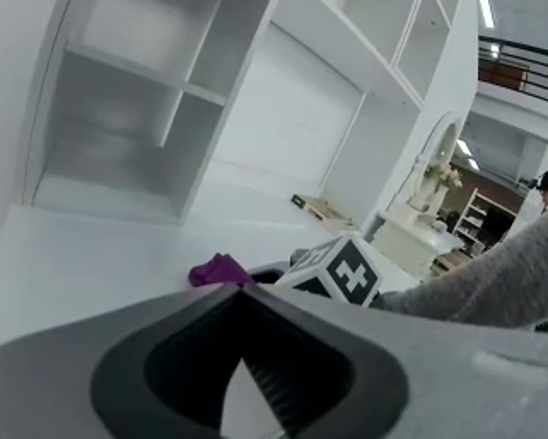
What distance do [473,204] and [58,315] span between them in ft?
22.35

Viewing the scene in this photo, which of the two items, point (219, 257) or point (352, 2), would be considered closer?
point (219, 257)

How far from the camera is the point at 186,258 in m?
0.41

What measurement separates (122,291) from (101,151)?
384 millimetres

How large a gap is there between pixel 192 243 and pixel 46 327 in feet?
0.91

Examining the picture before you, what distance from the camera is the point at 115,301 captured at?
10.88 inches

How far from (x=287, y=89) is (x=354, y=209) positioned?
1.697 ft

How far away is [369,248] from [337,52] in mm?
653

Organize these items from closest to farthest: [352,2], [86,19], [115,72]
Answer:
[86,19]
[115,72]
[352,2]

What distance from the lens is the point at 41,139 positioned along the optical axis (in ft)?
0.83

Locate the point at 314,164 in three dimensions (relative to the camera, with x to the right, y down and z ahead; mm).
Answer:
(165, -211, 1002)

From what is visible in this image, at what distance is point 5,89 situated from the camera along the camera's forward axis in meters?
0.27

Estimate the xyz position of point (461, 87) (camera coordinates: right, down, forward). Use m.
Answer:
(1.476, -0.910, 1.602)

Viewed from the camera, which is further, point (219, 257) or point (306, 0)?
point (306, 0)

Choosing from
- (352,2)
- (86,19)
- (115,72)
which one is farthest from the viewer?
(352,2)

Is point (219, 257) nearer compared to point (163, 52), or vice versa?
point (219, 257)

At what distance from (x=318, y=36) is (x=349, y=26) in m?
0.14

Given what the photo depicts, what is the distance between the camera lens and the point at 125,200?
1.422 feet

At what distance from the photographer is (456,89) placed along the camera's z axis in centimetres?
153.9

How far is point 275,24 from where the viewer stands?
22.77 inches

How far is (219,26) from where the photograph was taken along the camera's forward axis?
0.43 meters

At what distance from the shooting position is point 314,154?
3.176 ft

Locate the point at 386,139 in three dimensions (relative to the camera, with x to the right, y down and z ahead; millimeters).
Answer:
(422, -279, 891)
